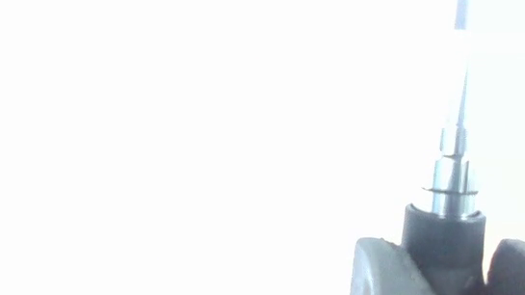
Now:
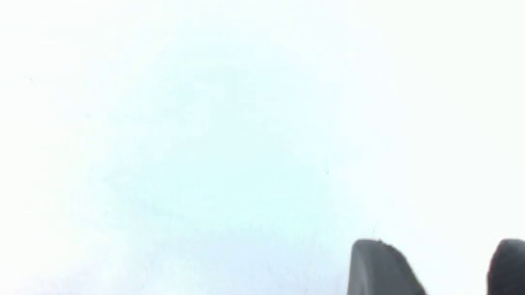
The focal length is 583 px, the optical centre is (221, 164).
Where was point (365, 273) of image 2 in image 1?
on the gripper
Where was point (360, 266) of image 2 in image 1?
on the gripper
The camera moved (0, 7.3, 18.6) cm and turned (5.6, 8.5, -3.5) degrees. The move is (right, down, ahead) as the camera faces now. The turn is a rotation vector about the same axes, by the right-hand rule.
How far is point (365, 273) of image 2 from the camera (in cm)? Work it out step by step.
Match in image 1: it moves with the camera, so can't triangulate
Depth by eye ≈ 10.3 cm
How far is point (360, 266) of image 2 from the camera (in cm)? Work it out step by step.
Match in image 1: it moves with the camera, so can't triangulate
Depth by eye ≈ 10.9 cm
